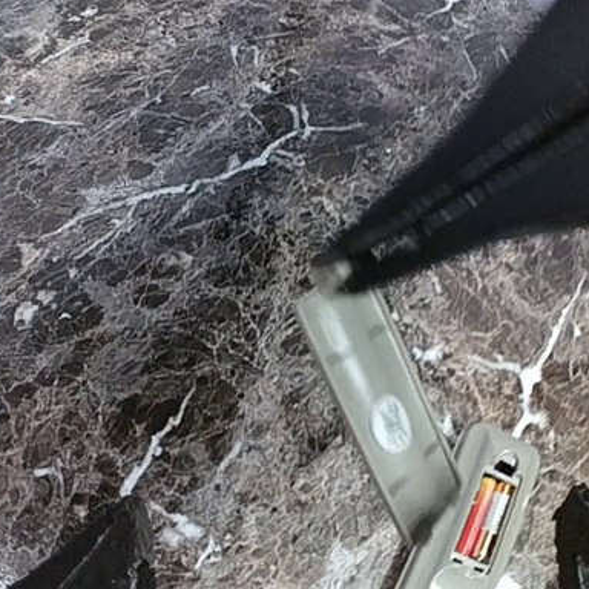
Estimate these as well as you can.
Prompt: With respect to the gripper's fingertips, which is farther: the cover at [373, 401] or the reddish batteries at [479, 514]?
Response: the reddish batteries

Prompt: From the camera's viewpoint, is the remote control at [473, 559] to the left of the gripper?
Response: no

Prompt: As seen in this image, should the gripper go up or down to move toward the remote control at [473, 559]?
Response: down

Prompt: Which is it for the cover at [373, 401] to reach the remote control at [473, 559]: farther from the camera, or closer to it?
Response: farther

